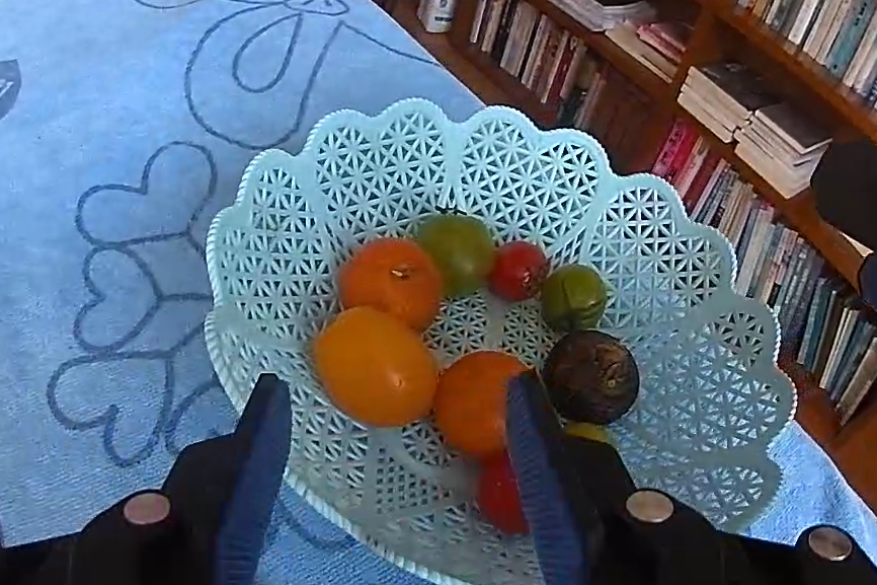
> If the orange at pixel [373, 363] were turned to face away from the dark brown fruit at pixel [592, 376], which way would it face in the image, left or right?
Left
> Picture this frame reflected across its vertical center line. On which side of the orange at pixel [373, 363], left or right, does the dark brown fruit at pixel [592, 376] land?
Left
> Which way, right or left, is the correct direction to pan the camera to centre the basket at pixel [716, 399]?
Right
